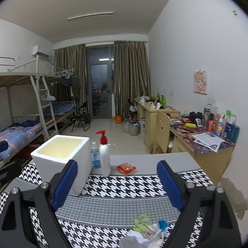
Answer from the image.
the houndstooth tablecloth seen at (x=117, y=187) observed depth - 40.0cm
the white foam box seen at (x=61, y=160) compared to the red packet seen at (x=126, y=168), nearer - the white foam box
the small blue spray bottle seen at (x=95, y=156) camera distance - 49.4cm
